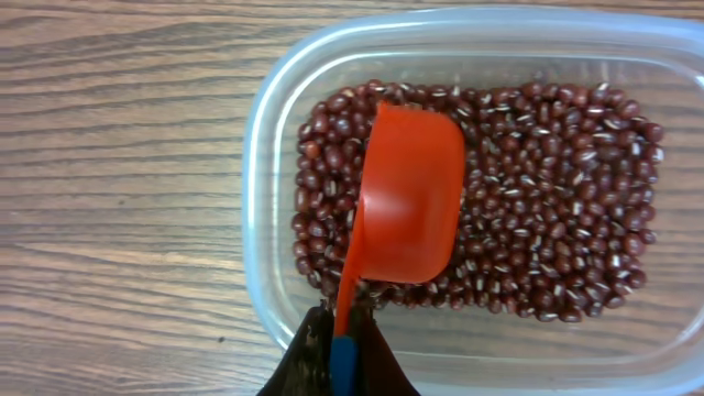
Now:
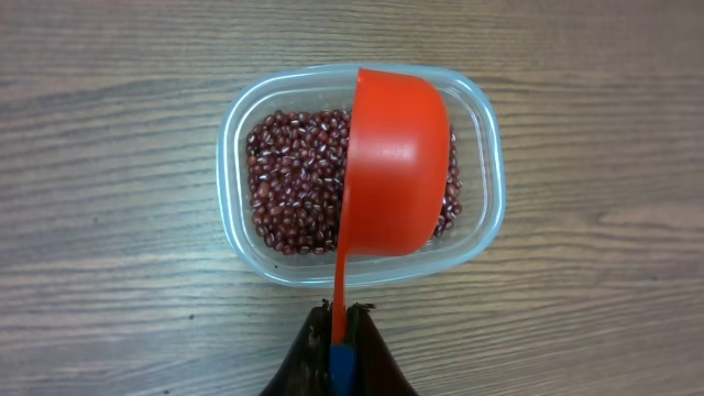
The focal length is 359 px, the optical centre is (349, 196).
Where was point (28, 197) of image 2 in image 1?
[51, 166]
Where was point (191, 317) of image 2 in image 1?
[221, 339]
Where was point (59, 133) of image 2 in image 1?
[86, 89]
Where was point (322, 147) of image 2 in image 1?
hidden
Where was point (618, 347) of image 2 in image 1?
out of view
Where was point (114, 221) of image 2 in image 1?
[142, 208]
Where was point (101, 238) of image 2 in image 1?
[126, 226]
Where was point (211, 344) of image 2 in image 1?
[242, 376]
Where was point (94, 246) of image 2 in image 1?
[118, 235]
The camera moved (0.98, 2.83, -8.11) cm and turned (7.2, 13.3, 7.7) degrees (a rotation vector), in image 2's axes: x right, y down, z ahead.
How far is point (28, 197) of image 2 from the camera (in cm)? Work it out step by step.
In image 1: (51, 166)
Lens distortion: small
Without the rotation = (51, 166) rotated by (-7.2, -13.3, -7.7) degrees = (-128, 268)
Shift in x = -128 − 28 = -156 px
Pixels from centre = -128 − 349 = -477 px
Depth = (focal length × move right − pixels from centre × move ahead) ÷ shift = (359 × 0.98 − (-477) × (-8.11)) ÷ (-156) = (351.82 − 3868.47) ÷ (-156) = -3516.65 ÷ (-156) = 22.5 cm
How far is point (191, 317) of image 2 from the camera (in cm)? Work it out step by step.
In image 1: (221, 339)
Lens distortion: small
Without the rotation = (221, 339) rotated by (-7.2, -13.3, -7.7) degrees = (132, 442)
Shift in y = 442 − 317 = 125 px
Pixels from centre = 442 − 196 = 246 px
Depth = (focal length × move down − pixels from centre × move ahead) ÷ shift = (359 × 2.83 − 246 × (-8.11)) ÷ 125 = (1015.97 − (-1995.06)) ÷ 125 = 3011.03 ÷ 125 = 24.1 cm
